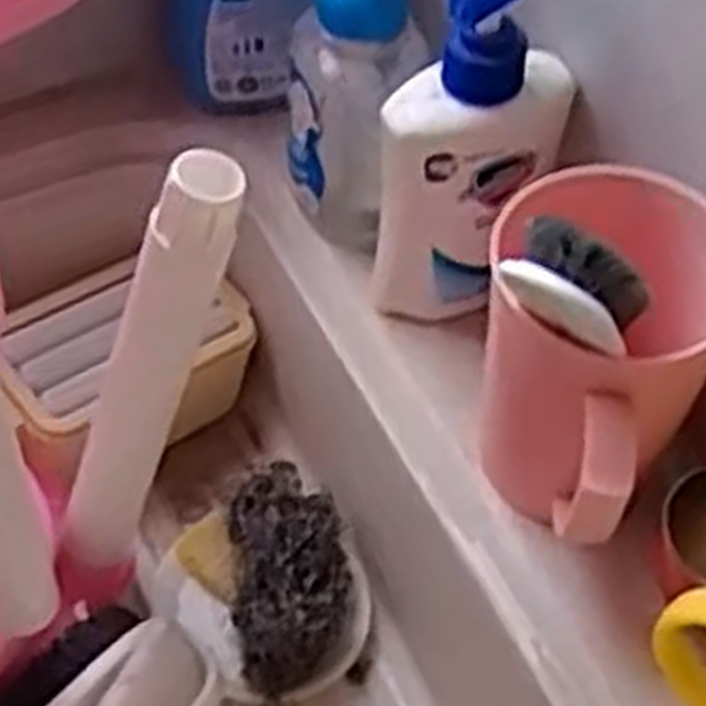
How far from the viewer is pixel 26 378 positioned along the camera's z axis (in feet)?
2.184

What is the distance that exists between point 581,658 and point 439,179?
0.608ft

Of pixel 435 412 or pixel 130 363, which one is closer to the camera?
pixel 130 363

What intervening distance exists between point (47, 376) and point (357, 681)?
0.203 meters

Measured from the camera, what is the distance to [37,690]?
55.9 cm

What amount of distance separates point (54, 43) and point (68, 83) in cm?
2.3

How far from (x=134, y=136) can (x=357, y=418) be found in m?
0.187

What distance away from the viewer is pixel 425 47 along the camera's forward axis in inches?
23.30

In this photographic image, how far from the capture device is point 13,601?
693 millimetres

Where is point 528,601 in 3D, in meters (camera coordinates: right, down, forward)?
(0.065, 0.093, 0.536)

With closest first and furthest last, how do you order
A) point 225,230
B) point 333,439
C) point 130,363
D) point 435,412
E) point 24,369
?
point 225,230
point 130,363
point 435,412
point 24,369
point 333,439

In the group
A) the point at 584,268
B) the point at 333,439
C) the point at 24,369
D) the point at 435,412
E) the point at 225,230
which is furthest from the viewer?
the point at 333,439

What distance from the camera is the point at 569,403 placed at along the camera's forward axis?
18.94 inches

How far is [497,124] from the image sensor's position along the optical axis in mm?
537

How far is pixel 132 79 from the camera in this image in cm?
74.8

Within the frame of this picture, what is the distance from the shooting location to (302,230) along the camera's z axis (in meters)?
0.653

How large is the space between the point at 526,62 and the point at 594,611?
0.203 m

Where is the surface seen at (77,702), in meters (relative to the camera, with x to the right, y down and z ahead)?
(-0.109, 0.138, 0.549)

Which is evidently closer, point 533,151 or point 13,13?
point 13,13

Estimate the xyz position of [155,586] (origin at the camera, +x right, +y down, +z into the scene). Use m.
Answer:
(-0.096, 0.114, 0.682)

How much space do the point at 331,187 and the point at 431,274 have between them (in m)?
0.070

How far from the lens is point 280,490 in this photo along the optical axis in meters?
0.637
